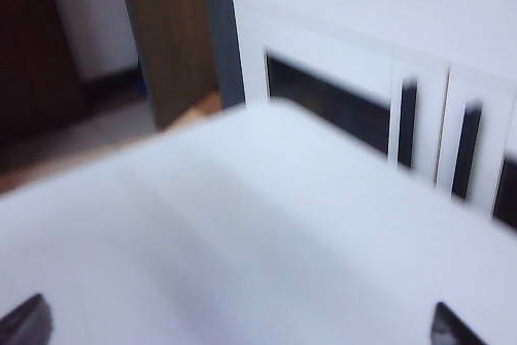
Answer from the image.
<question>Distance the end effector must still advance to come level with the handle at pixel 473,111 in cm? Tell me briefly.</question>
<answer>It's 34.1cm.</answer>
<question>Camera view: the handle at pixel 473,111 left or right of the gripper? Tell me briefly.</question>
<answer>My answer: right.</answer>
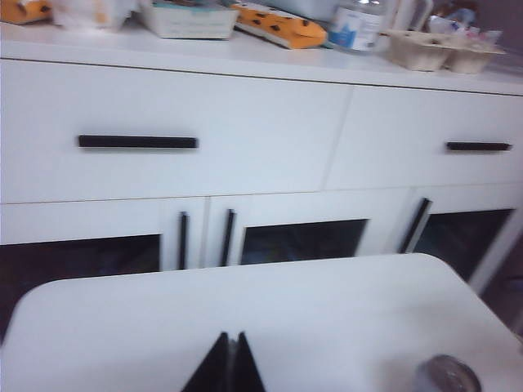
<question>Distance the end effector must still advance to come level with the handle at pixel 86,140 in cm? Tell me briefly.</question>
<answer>It's 37.8cm.</answer>
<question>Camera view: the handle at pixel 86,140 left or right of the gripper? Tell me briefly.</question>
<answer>My answer: left.</answer>
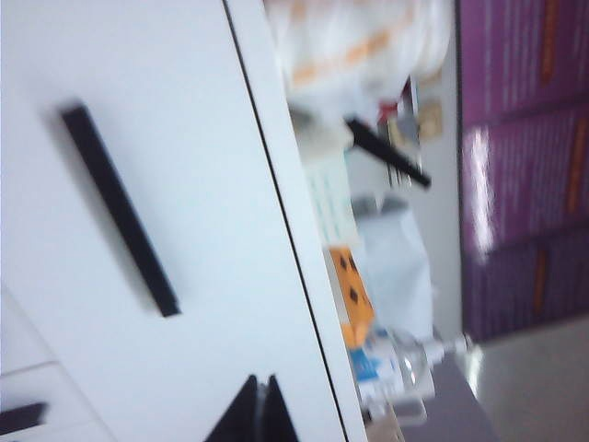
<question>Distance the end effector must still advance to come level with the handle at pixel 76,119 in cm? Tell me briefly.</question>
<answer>It's 15.8cm.</answer>
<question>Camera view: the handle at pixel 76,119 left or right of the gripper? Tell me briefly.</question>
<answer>My answer: left.</answer>
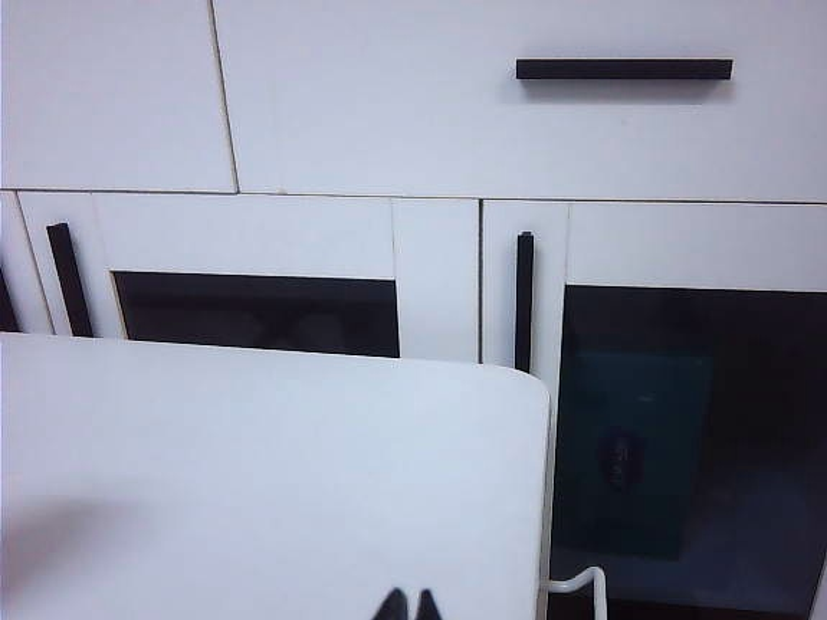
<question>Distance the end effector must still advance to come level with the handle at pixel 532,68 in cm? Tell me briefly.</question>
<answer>It's 44.0cm.</answer>
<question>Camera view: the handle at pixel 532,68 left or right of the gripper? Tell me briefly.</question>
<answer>My answer: right.</answer>
